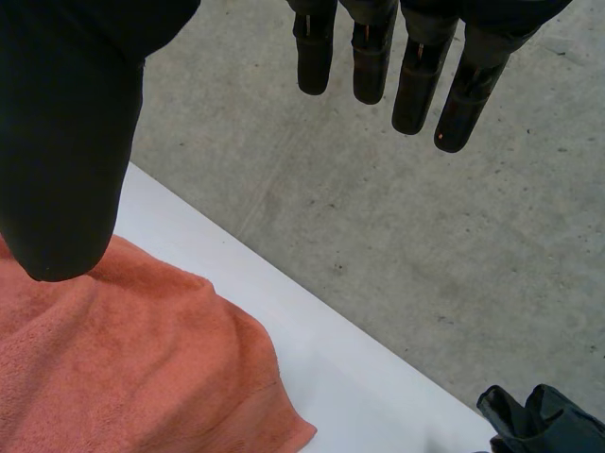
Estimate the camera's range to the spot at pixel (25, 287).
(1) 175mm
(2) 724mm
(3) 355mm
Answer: 3
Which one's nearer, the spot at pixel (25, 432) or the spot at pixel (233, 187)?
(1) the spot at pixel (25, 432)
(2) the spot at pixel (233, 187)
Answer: 1
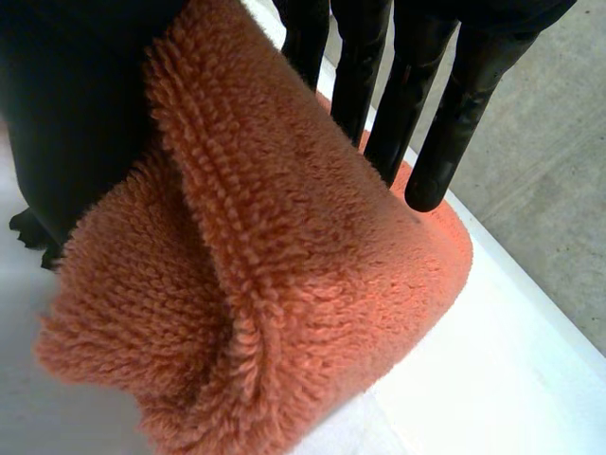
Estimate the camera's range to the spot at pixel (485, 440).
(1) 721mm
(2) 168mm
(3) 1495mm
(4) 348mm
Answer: 2
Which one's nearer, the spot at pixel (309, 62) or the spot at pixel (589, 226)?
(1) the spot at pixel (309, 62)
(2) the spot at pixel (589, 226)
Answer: 1
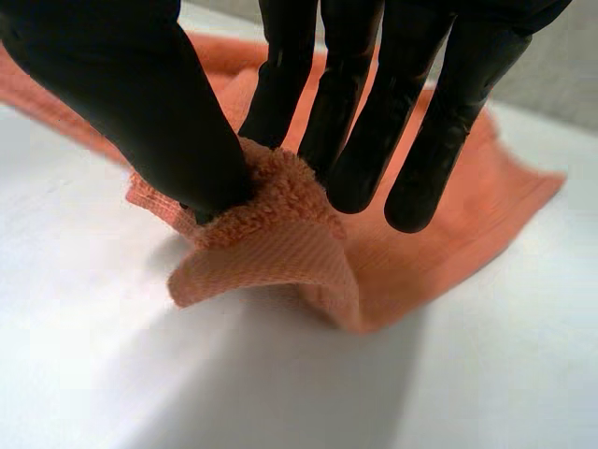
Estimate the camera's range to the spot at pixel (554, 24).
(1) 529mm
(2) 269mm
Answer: 1
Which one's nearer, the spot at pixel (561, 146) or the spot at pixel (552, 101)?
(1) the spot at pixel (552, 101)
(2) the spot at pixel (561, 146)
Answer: 2
